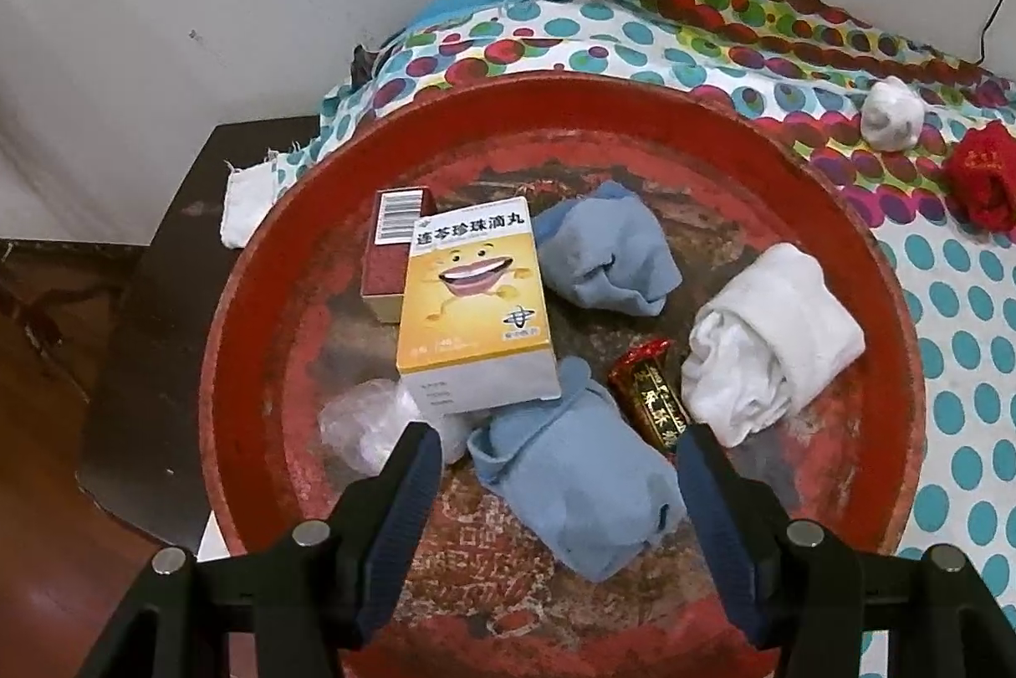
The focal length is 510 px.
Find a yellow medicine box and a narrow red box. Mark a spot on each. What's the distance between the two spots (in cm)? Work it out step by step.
Yellow medicine box: at (475, 341), depth ≈ 16.2 cm
Narrow red box: at (396, 209), depth ≈ 24.3 cm
Difference in the image plane ≈ 7.8 cm
Depth difference = 24.3 − 16.2 = 8.1 cm
Straight-line distance = √(difference in the image plane² + depth difference²) = √(7.8² + 8.1²) = 11.2 cm
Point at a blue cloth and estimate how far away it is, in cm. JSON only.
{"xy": [568, 466], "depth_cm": 17.3}
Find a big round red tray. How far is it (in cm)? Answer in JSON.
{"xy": [503, 654], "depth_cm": 17.1}
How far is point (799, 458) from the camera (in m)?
0.21
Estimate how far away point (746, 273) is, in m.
0.21
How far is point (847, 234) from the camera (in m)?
0.23
